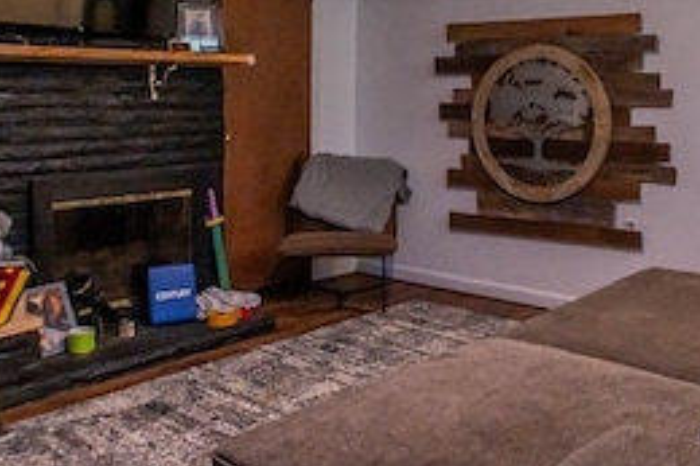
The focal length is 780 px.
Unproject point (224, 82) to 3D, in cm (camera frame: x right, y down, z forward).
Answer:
(-72, -91, 466)

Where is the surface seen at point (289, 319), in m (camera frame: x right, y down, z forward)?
(-0.31, 0.46, 4.59)

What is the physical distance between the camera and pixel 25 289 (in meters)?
3.63

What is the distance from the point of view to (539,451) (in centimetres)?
165

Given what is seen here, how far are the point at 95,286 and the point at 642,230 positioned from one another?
2861 millimetres

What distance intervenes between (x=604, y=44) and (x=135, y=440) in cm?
303

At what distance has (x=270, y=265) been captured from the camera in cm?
516

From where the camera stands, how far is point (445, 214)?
5.13m

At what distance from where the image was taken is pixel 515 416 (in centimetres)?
181

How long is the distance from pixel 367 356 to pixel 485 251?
1.39 meters

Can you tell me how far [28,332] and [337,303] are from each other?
1.87 m

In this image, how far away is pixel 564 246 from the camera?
4575 mm

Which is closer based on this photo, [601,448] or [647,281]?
[601,448]

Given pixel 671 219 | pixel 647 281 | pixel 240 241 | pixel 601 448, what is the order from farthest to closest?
pixel 240 241 > pixel 671 219 > pixel 647 281 > pixel 601 448

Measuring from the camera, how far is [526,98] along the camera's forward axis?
455cm

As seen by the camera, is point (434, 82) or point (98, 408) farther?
point (434, 82)

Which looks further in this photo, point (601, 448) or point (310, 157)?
point (310, 157)

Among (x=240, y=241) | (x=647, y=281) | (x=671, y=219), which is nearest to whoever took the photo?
(x=647, y=281)

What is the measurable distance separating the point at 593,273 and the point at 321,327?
5.19ft

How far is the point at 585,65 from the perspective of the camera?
4258 millimetres

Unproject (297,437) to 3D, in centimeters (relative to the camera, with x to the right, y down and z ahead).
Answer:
(-10, 43, 182)

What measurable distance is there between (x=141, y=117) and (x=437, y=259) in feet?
6.93

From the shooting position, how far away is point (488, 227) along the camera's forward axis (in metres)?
4.89
